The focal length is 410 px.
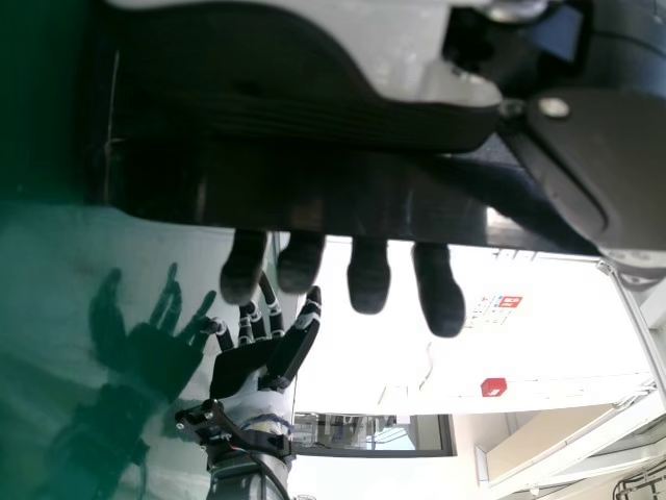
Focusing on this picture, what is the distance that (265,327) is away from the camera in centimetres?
39.1

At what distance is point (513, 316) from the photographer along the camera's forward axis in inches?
40.41

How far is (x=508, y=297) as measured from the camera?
3.215 feet

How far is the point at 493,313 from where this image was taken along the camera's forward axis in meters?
1.021
